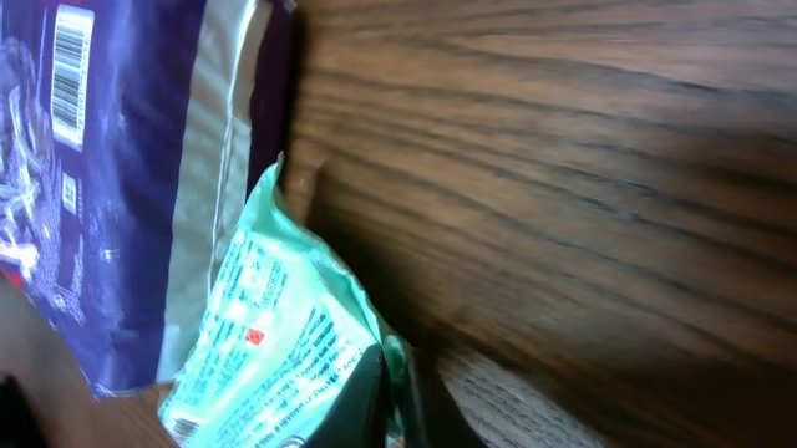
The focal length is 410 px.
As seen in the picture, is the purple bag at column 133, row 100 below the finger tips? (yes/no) No.
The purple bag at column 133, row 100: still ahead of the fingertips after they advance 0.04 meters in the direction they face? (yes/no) No.
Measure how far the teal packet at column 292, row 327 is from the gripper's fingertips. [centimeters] The teal packet at column 292, row 327 is 3.0 centimeters away.
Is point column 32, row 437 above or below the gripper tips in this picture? Point column 32, row 437 appears below the gripper tips in the picture.
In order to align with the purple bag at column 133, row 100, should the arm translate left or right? Left for the purple bag at column 133, row 100.
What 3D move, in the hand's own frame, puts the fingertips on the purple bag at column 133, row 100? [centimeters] Go 6.4 centimeters to the left, 5.8 centimeters up and 2.9 centimeters forward.
